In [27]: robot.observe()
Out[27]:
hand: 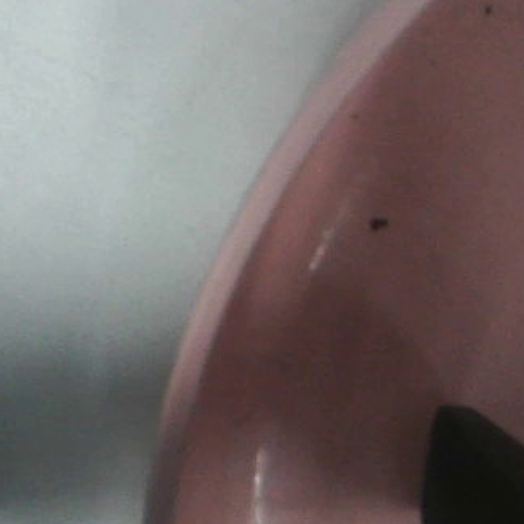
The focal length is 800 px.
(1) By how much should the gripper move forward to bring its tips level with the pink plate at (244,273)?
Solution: 0.6 cm
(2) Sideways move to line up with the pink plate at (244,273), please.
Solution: Right: 0.7 cm
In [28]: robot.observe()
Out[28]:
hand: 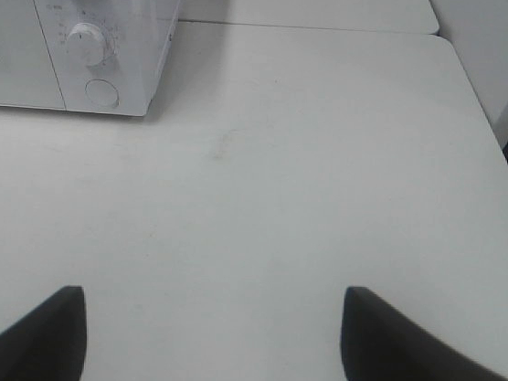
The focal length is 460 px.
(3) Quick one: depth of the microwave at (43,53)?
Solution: 47.1 cm
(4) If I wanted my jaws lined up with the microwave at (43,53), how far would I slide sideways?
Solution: Left: 16.8 cm
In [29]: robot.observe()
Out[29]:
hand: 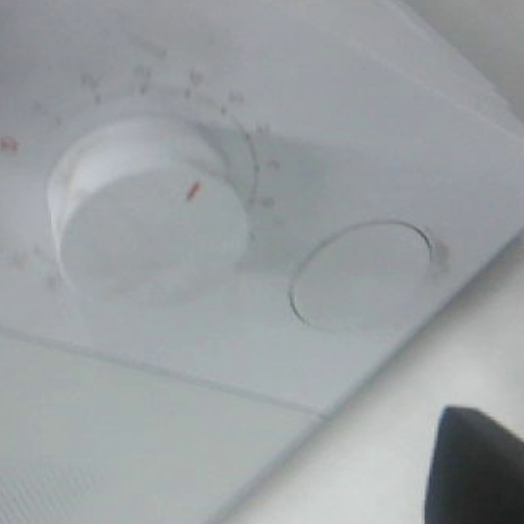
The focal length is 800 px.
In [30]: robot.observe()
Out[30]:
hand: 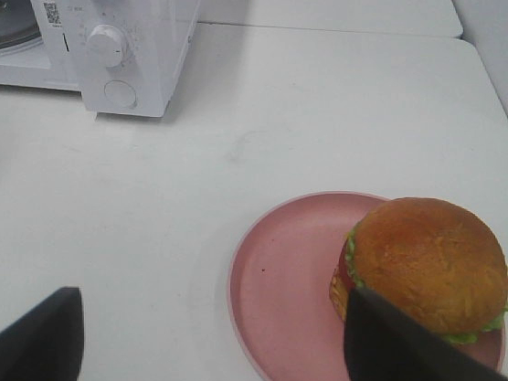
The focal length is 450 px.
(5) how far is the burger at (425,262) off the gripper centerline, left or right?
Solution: Right: 13.5 cm
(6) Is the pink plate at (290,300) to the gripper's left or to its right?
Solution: Right
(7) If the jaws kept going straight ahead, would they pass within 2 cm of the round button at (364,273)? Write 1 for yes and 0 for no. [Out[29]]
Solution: 0
